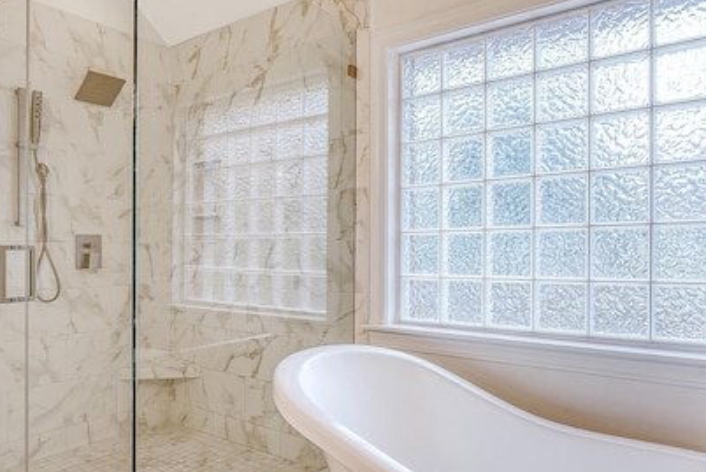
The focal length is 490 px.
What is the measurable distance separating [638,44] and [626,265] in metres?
0.80

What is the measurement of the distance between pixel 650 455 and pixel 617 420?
10.8 inches

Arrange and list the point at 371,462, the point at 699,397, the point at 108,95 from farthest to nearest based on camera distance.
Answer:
the point at 108,95 → the point at 699,397 → the point at 371,462

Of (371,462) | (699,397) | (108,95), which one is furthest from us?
(108,95)

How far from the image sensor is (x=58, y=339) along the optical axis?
2252 mm

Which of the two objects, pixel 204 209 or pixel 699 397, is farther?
pixel 204 209

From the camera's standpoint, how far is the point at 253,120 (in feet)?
7.64

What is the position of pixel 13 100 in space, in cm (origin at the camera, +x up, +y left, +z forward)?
(57, 144, 226)

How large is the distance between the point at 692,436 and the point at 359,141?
5.85ft

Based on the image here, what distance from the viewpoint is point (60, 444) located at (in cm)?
211

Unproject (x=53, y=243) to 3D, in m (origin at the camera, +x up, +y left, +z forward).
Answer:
(-0.04, 1.29, 2.25)

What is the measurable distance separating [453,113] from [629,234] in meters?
0.91

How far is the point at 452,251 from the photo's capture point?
2180mm

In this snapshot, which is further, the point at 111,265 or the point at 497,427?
the point at 111,265

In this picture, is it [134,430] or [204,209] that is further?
[204,209]

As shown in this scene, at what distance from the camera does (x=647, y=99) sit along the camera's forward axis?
1700 mm

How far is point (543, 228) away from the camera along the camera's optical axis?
1908mm

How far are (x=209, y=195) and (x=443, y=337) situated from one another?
123cm

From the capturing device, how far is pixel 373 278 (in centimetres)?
233

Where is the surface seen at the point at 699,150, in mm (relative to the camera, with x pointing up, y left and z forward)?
(287, -1168, 1592)

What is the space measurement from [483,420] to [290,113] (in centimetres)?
156

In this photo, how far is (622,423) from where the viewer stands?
5.28 feet

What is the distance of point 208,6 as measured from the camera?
2.22 metres
